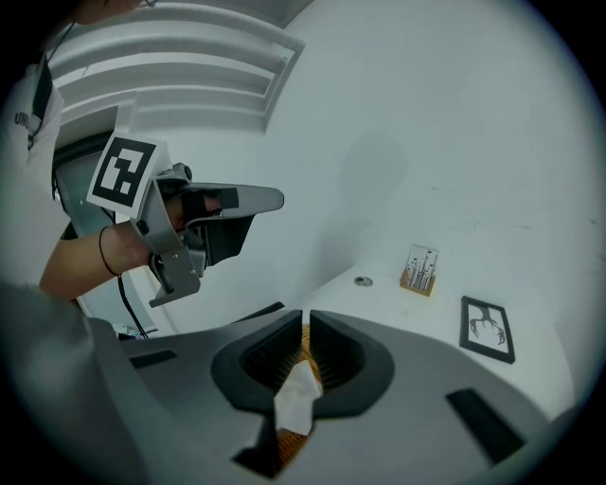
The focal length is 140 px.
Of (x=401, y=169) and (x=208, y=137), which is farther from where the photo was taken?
(x=208, y=137)

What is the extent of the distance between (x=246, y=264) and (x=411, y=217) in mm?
919

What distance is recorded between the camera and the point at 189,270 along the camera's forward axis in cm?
11.0

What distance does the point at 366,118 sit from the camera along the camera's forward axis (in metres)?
0.379

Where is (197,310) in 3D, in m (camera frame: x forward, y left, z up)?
(0.738, 0.687, -0.454)

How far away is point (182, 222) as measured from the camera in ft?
0.355

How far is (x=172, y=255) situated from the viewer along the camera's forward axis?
98 mm

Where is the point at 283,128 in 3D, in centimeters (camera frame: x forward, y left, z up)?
(71.6, 12.1, 66.4)

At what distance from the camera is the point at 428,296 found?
33.5 cm

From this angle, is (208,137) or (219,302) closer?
(208,137)

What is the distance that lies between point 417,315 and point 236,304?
103.4 cm

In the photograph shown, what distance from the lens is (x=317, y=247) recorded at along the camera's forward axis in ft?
2.382

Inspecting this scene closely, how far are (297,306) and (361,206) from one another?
0.401m

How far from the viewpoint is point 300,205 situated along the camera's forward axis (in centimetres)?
75.6

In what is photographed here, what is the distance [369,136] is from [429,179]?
240 mm

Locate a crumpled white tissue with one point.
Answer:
(298, 403)

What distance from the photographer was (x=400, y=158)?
0.349 m

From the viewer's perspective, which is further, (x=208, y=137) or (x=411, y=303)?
(x=208, y=137)
